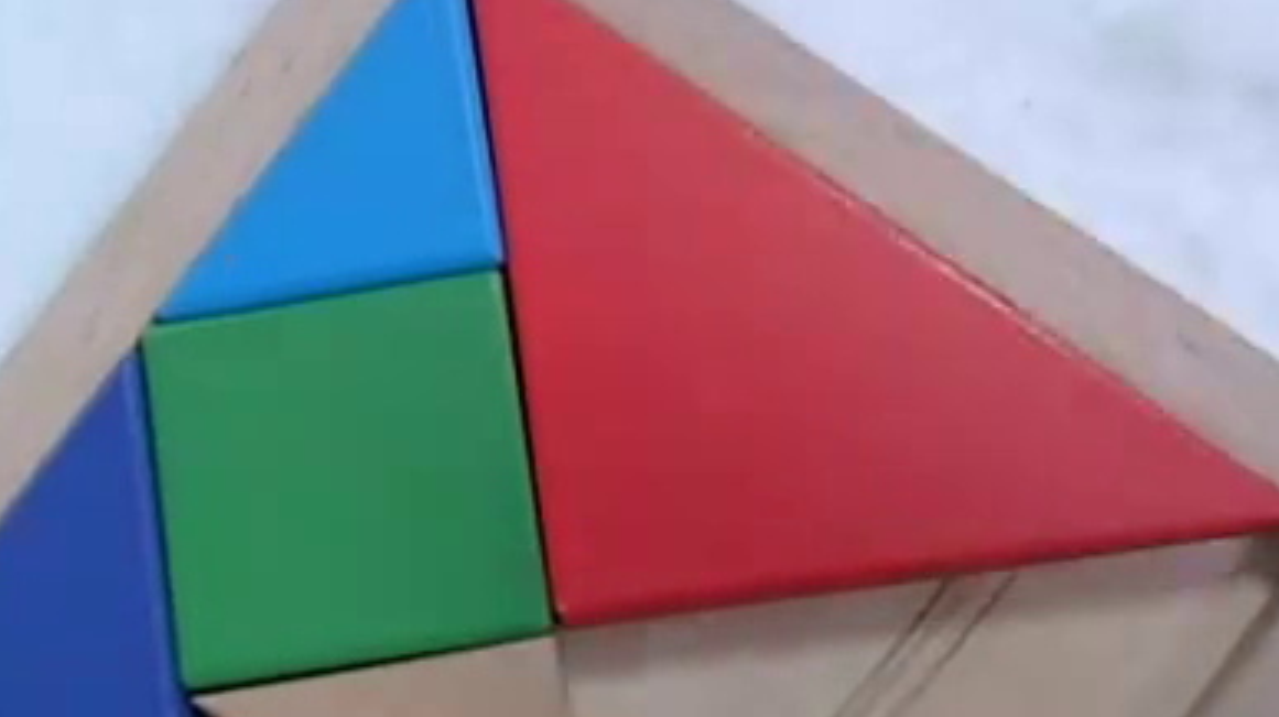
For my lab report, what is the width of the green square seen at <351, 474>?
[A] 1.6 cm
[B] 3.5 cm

B

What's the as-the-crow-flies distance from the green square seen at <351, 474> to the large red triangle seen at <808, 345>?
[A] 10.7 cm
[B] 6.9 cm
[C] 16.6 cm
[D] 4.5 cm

D

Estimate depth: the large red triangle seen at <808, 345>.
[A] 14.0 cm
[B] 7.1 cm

A

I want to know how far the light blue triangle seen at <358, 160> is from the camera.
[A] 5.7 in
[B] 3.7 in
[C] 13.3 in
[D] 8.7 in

A

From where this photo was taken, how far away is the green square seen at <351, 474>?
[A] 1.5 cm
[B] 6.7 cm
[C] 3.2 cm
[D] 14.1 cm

D

